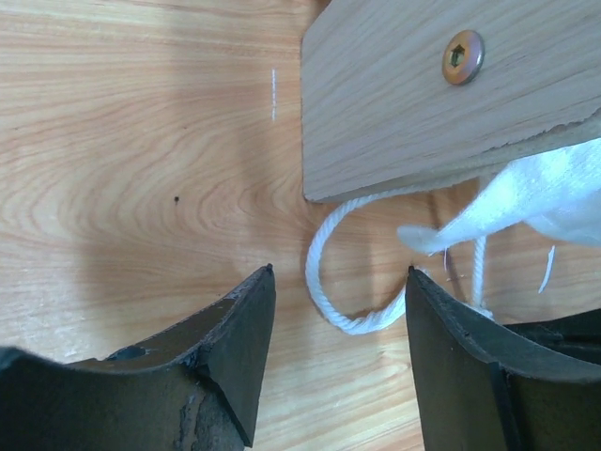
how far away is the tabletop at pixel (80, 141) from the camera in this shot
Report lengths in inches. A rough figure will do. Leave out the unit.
6

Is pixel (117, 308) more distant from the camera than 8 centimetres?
Yep.

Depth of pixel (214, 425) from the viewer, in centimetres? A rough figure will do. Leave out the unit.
8

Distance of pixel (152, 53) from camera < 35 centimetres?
Yep.

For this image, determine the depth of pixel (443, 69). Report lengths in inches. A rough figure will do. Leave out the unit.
4

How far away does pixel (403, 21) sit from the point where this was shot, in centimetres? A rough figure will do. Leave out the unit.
12

